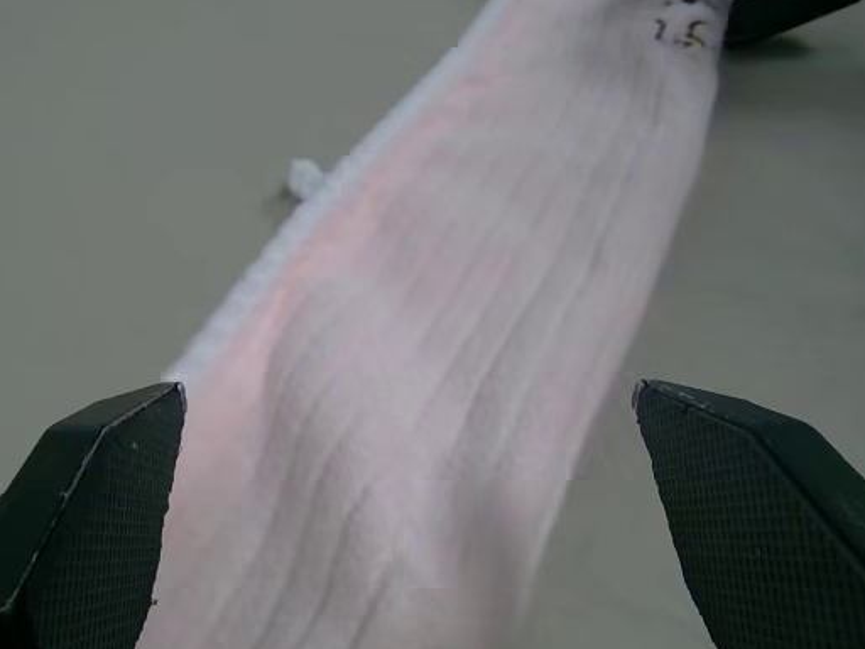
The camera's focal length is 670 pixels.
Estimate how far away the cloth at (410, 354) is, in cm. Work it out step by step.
Actual size ≈ 11.3 cm
Edges: (236, 284), (592, 428)
Size in pixels = √((592 - 236)² + (428 - 284)²) = 384 px
Depth = focal length × actual size / size in pixels = 670 × 11.3 / 384 = 19.7 cm
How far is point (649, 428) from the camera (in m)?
0.100
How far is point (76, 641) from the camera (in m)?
0.065
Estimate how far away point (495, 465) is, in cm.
16.2
